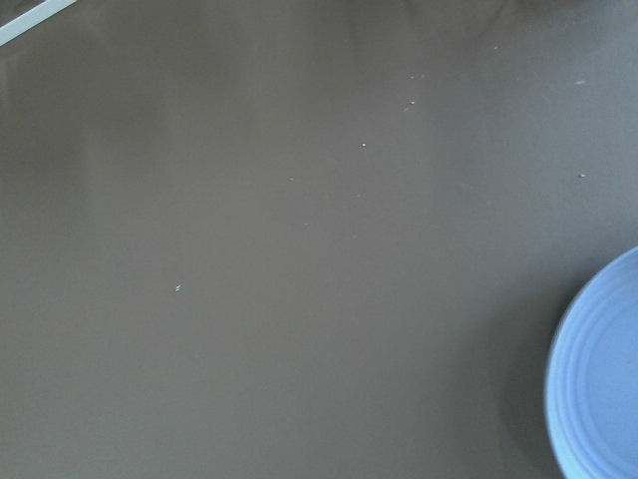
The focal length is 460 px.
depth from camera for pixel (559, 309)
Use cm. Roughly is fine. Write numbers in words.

thirty-five centimetres

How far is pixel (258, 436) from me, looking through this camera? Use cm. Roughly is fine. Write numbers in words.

thirty-three centimetres

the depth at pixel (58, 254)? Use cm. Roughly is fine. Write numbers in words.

thirty-three centimetres

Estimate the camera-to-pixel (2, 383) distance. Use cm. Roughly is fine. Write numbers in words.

thirty-three centimetres

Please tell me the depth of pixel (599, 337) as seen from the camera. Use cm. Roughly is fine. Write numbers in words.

thirty-four centimetres

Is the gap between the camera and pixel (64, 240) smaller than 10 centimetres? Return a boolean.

false

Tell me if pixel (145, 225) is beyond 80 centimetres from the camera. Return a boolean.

false

